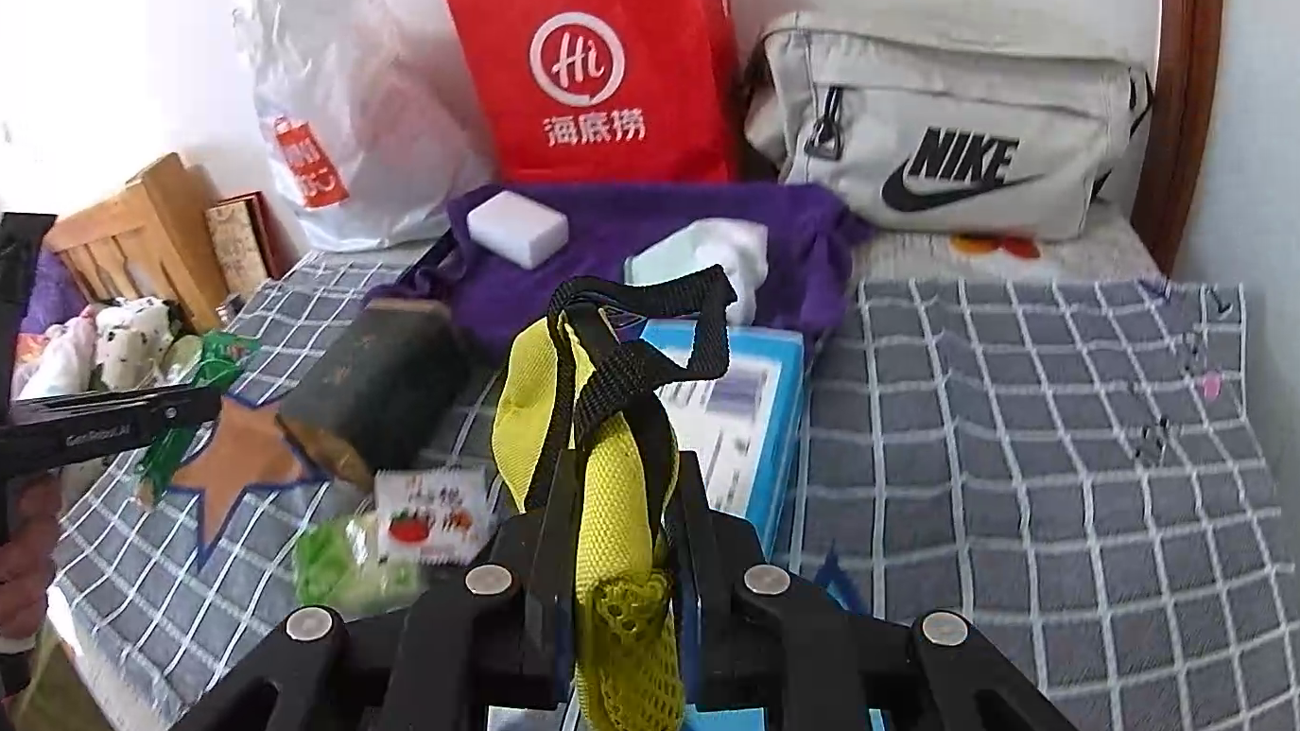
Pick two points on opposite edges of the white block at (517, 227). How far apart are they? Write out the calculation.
Real size ≈ 5.7 cm
Opposite edges: (503, 257), (531, 201)
Size in the image = √((531 − 503)² + (257 − 201)²) = 63 px
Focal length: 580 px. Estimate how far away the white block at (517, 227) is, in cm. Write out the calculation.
Depth = focal length × real size / size in the image = 580 × 5.7 / 63 = 52.5 cm
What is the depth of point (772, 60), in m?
0.435
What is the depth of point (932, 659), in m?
0.059
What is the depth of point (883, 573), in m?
0.240
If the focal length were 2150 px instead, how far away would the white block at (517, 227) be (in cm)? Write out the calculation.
Depth = focal length × real size / size in the image = 2150 × 5.7 / 63 = 194.5 cm
